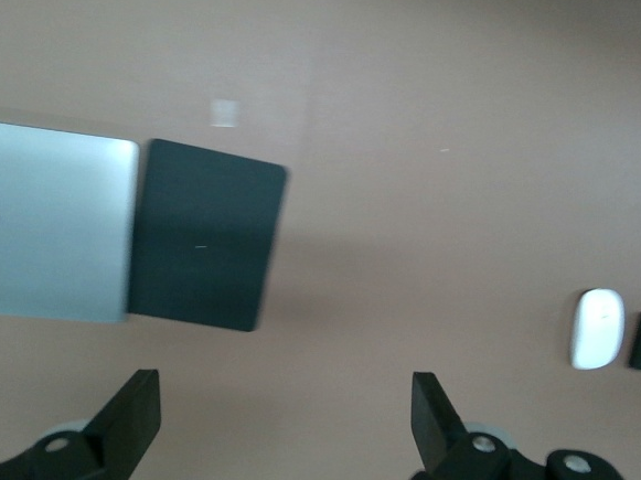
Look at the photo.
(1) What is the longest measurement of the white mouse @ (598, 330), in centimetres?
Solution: 10.9
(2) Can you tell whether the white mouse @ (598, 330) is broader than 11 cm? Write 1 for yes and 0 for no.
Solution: 0
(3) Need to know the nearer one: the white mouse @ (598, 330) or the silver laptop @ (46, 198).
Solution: silver laptop
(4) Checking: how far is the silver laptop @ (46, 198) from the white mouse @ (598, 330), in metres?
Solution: 0.699
